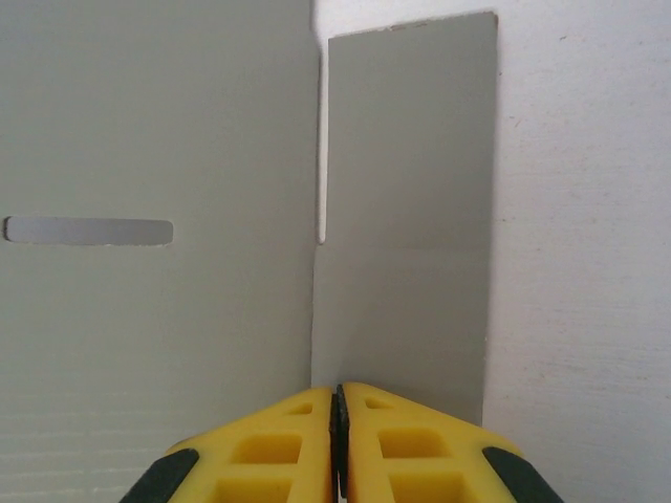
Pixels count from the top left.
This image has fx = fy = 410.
the surface at (16, 336) distance from lens:
9.1 cm.
distance from camera to the paper box at (156, 346):
9.6 cm.
depth reading for the surface at (541, 290):
7.5 cm.
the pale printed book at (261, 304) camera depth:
Not in the image.
